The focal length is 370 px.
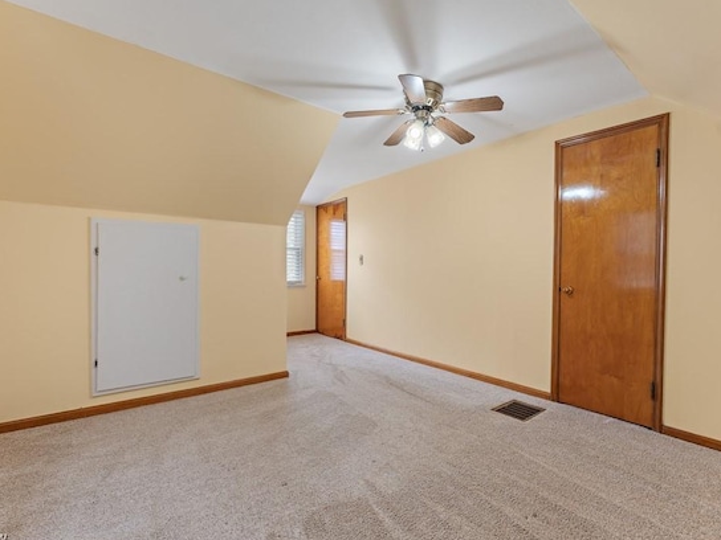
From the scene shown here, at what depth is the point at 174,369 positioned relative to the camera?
10.0ft

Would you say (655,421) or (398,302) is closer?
(655,421)

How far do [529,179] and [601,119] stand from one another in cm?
65

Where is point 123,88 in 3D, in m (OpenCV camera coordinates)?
(-1.39, -1.07, 2.15)

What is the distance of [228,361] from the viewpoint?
11.0 ft

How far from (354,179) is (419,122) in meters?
2.51

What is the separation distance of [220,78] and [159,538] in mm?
2428

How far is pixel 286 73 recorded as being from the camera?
2.24m

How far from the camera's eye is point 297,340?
545 centimetres

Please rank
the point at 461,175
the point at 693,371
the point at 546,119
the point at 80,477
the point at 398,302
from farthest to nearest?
the point at 398,302 > the point at 461,175 > the point at 546,119 > the point at 693,371 > the point at 80,477

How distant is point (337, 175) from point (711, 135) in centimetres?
339

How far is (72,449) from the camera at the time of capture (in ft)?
7.11

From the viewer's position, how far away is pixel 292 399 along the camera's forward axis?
3.05 meters

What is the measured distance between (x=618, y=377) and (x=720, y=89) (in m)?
1.89

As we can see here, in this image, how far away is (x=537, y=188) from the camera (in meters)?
3.16

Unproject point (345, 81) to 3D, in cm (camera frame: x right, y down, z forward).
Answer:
(-10, -120, 233)

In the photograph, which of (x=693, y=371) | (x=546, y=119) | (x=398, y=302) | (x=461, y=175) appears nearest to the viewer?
(x=693, y=371)

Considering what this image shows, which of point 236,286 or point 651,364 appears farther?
point 236,286

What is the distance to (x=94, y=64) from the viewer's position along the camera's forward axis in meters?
1.99

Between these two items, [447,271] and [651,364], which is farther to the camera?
[447,271]

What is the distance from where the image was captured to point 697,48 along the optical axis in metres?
1.60

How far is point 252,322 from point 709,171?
3.63 metres

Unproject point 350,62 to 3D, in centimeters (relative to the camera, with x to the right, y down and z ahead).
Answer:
(-6, -119, 211)
